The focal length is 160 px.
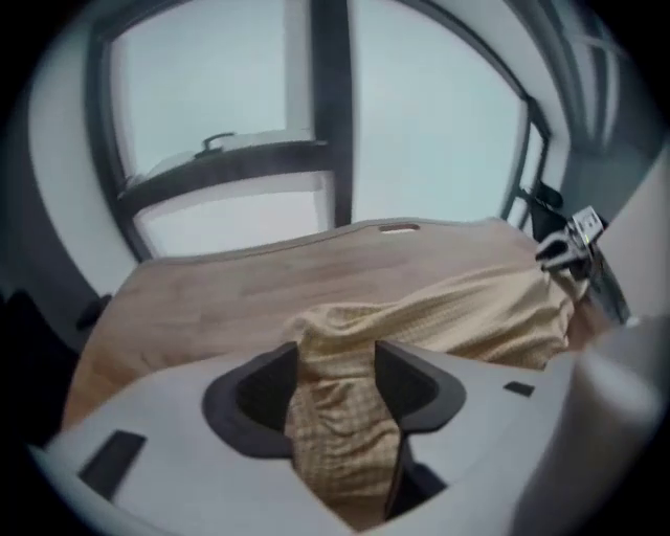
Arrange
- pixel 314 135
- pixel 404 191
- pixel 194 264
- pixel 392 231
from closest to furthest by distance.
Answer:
1. pixel 194 264
2. pixel 392 231
3. pixel 314 135
4. pixel 404 191

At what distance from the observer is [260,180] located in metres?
0.494

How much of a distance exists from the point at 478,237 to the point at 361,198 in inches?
19.52

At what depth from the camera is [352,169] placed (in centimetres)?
49.9

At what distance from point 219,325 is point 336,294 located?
0.501 feet

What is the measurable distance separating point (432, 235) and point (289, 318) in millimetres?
360

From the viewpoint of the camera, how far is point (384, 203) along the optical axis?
730mm

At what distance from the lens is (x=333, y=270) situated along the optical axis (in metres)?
0.241

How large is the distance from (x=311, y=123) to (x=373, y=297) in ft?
1.887

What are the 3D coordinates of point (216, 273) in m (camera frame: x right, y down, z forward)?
(-0.203, 0.012, 0.229)

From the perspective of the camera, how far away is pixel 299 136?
457mm

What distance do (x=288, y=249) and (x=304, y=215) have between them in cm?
40.0

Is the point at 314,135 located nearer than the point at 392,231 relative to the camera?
No

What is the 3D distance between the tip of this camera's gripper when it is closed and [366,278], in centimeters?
12.8

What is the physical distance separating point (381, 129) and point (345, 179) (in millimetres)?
298

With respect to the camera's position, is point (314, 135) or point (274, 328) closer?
point (274, 328)

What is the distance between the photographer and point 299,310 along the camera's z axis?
0.183 meters

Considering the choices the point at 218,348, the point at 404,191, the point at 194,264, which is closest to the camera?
the point at 218,348

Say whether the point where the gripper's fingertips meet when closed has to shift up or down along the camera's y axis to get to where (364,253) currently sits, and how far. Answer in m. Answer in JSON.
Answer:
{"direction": "up", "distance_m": 0.077}

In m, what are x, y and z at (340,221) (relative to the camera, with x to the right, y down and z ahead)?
(0.018, -0.182, 0.614)

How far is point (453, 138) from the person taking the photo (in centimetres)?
58.8

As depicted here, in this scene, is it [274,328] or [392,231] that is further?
[392,231]

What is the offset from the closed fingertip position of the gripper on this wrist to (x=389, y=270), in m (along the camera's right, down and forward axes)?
(0.077, -0.048, 0.133)

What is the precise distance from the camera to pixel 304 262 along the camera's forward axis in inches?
10.08

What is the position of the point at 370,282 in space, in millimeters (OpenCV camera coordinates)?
(48, 22, 222)

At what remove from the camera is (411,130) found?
534 millimetres

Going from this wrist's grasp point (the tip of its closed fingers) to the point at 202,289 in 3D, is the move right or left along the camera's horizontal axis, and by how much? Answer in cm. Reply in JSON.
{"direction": "left", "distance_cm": 21.5}
